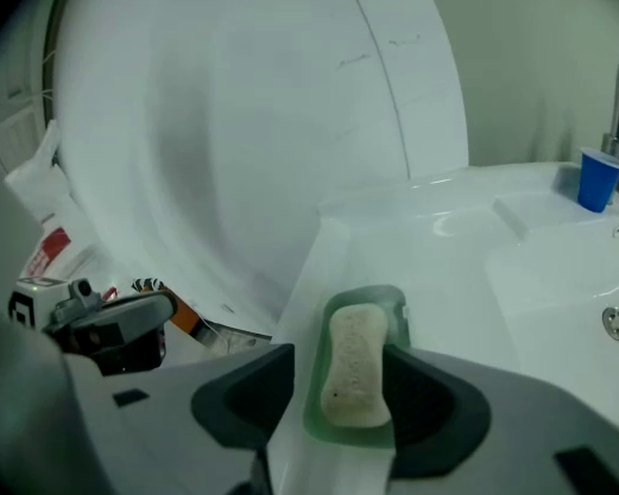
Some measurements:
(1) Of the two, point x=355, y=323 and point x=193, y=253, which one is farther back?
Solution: point x=193, y=253
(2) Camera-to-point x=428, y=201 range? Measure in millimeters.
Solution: roughly 228 mm
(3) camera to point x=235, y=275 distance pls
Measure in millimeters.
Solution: roughly 658 mm
